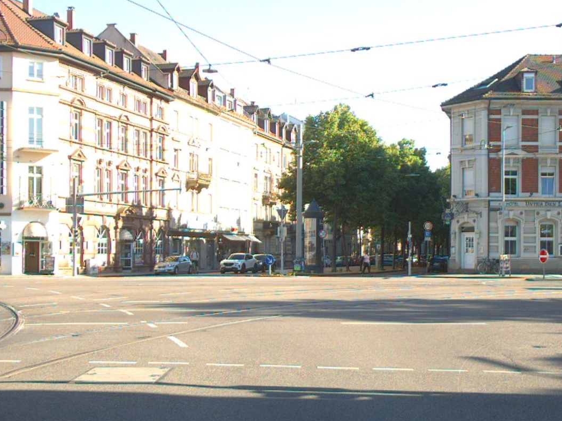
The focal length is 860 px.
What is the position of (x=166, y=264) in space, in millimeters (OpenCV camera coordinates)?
(-8700, 3883, 65662)

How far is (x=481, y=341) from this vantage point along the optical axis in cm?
1374

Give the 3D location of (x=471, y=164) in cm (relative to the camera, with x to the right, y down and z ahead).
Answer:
(1299, -297, 5847)

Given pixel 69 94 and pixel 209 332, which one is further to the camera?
pixel 69 94

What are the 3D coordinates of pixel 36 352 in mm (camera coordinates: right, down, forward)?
(-3276, 1814, 11608)

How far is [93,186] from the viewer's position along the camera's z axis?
211 ft

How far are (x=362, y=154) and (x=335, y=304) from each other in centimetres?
4911

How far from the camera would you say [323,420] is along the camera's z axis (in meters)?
7.39

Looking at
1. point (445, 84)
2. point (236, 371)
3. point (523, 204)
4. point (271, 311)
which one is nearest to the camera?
point (236, 371)

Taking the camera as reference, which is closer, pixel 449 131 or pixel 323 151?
pixel 449 131

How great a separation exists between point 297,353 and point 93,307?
31.8 feet

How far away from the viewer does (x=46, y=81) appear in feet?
194

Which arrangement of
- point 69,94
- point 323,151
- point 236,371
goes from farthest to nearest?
point 323,151 > point 69,94 > point 236,371

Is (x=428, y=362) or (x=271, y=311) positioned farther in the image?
(x=271, y=311)

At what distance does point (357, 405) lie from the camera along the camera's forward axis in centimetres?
818

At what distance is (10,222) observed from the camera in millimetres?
57734

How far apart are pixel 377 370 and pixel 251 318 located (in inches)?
281

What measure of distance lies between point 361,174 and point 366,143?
2.79m

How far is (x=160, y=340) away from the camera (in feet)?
43.7

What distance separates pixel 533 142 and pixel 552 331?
1752 inches

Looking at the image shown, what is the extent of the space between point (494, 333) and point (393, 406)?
24.2 feet

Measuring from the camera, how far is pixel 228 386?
30.0ft

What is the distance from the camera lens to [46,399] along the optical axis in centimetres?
808
